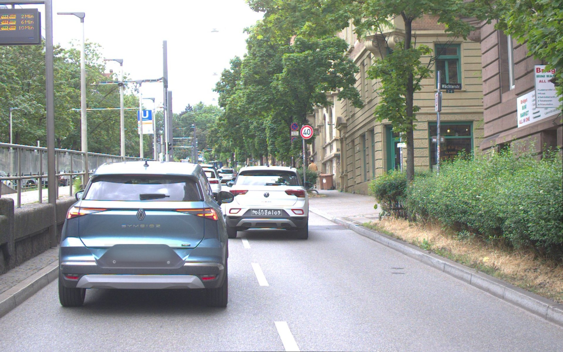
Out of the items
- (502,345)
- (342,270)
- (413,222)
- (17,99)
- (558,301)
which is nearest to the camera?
(502,345)

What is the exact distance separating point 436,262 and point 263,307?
5.68 meters

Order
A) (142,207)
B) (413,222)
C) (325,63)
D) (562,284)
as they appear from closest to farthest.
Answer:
(142,207), (562,284), (413,222), (325,63)

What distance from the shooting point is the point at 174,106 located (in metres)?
62.2

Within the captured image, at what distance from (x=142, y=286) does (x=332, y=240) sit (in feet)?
39.3

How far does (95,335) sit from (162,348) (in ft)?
2.99

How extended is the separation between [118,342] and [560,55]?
17.4 ft

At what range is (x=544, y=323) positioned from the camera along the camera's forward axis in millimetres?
10145

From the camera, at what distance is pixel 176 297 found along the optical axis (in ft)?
31.5

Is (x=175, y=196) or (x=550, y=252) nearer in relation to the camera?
(x=175, y=196)

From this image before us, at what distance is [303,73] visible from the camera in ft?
141

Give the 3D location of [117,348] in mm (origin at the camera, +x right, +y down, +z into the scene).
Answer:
(-1368, 1477, 8488)

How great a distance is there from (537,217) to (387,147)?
3245 cm

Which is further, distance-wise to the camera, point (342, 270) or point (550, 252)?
point (342, 270)

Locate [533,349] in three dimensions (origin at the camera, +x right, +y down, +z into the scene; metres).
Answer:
(2.20, 1.53, 8.71)

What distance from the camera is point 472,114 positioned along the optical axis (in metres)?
42.9

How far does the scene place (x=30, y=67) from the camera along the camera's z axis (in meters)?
80.0

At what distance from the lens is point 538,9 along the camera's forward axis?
11.7 meters

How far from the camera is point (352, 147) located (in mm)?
55256

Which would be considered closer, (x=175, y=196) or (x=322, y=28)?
(x=175, y=196)

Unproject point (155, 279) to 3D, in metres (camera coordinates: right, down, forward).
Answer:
(-1.17, 1.00, 9.50)

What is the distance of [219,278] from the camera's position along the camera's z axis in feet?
31.6

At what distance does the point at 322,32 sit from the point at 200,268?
12149 mm
